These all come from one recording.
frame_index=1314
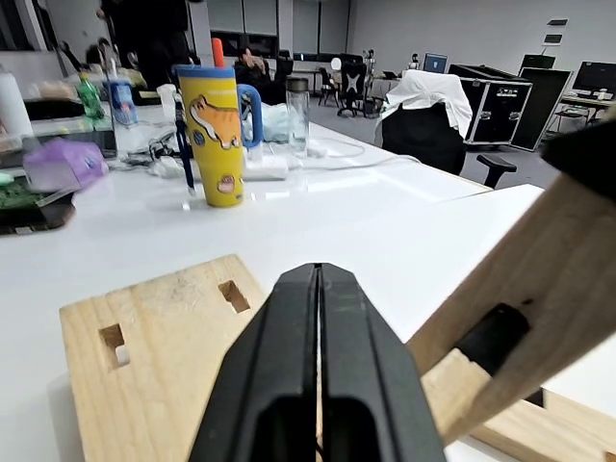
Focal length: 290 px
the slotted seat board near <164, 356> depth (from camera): 176 mm
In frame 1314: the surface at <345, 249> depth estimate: 406 mm
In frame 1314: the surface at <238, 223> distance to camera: 460 mm
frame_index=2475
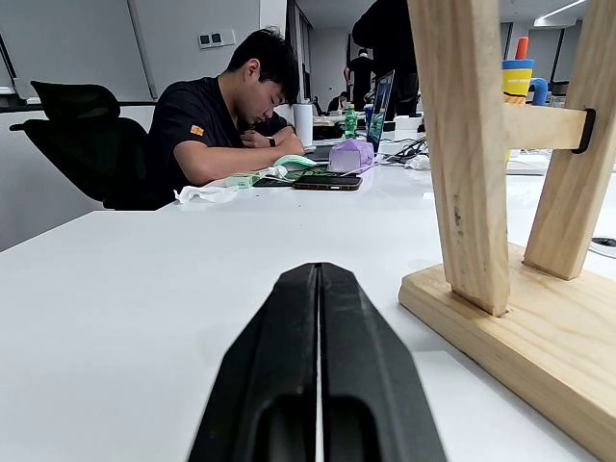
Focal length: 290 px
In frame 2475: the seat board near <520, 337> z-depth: 166 mm
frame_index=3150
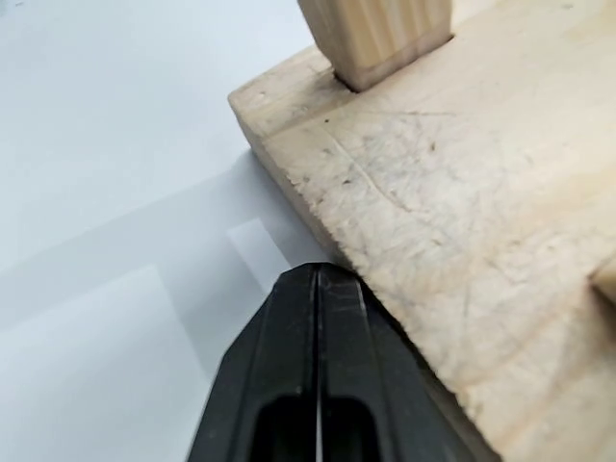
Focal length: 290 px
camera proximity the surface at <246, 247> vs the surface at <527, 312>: the surface at <527, 312>
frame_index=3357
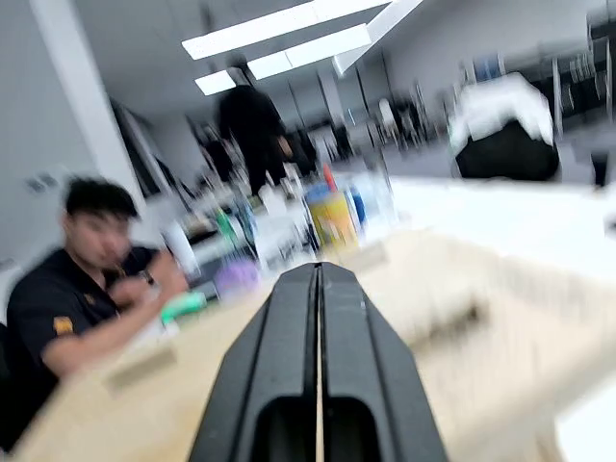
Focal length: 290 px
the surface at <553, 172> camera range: 1369 mm
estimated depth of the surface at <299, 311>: 68 mm
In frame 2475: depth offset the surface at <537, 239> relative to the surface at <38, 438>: 77 mm
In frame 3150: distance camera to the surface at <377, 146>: 85 mm
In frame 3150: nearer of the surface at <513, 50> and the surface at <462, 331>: the surface at <462, 331>
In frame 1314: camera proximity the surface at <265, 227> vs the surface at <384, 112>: the surface at <265, 227>
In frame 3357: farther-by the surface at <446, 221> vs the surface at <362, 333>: 697 mm
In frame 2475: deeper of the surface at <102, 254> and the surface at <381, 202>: the surface at <381, 202>
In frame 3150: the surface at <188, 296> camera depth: 105 mm
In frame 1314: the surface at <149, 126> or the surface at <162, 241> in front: the surface at <162, 241>
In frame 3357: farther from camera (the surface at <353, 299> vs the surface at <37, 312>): the surface at <37, 312>
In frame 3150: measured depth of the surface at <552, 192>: 71 mm
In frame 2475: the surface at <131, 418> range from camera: 161 mm
